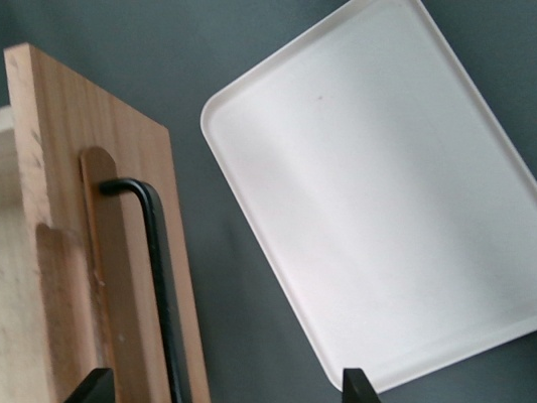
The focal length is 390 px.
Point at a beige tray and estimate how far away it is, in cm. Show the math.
Position in the image: (385, 202)
Opposite edges: (306, 31), (474, 354)
Span in the image = sqrt((474 - 306)^2 + (354 - 31)^2) = 364 px
Actual span ≈ 39.3 cm
Depth = focal length * actual span / span in the image = 390 * 39.3 / 364 = 42.1 cm
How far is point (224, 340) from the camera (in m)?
0.47
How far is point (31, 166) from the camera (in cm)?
18.0
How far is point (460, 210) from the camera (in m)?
0.40
